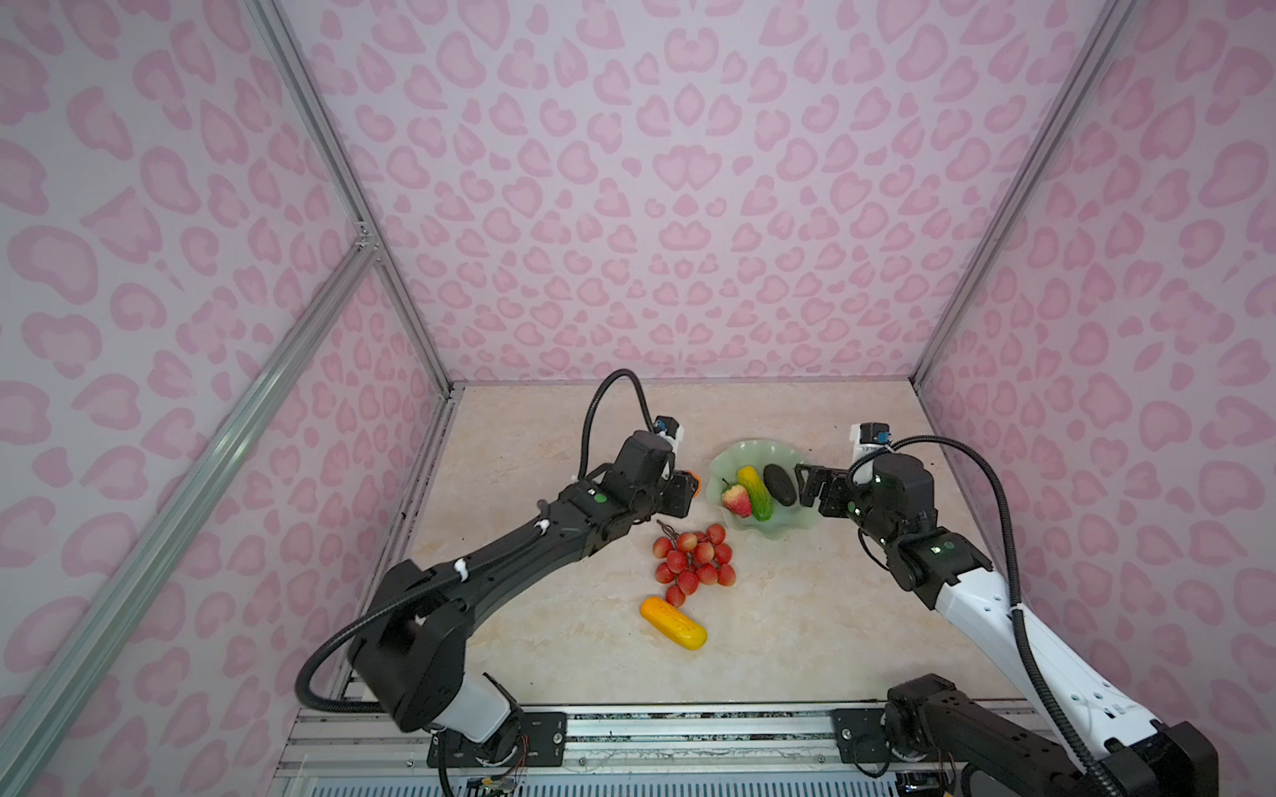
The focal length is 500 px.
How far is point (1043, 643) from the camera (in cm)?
46.8
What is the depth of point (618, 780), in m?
0.716
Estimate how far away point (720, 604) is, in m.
0.884
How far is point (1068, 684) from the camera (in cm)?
43.8
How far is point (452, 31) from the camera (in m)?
0.741
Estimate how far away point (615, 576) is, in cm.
91.9
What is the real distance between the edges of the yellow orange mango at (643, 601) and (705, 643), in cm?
12.4
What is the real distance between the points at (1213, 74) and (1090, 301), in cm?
29.7
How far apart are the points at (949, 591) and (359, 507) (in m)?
0.973
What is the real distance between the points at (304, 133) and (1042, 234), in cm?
125.6
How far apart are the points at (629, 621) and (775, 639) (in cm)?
25.2
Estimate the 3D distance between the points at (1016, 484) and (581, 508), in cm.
86.9
